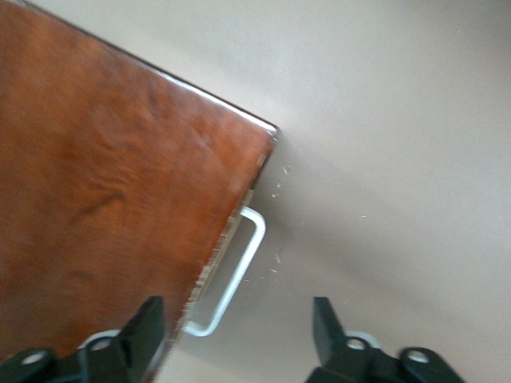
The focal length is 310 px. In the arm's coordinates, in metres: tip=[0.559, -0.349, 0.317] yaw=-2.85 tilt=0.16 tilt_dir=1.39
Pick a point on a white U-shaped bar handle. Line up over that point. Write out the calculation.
White U-shaped bar handle: at (240, 271)
Where the gripper would land: (266, 186)
Gap right in the picture ≈ -0.044 m
Gap up in the picture ≈ -0.140 m
Picture right, in the arm's axes = (cos(yaw), sin(yaw)) = (cos(-2.85), sin(-2.85)) = (-0.958, -0.287)
Picture up, in the arm's axes = (-sin(yaw), cos(yaw)) = (0.287, -0.958)
Move = gap right × picture right + gap up × picture up = -0.044 × (-0.958, -0.287) + (-0.140) × (0.287, -0.958) = (0.002, 0.147) m
New position = tip + move = (0.559, -0.349) + (0.002, 0.147) = (0.561, -0.202) m
Length of the move = √(0.002² + 0.147²) = 0.147 m
Already lined up (within 0.02 m)? 0.147 ≥ 0.02, so no
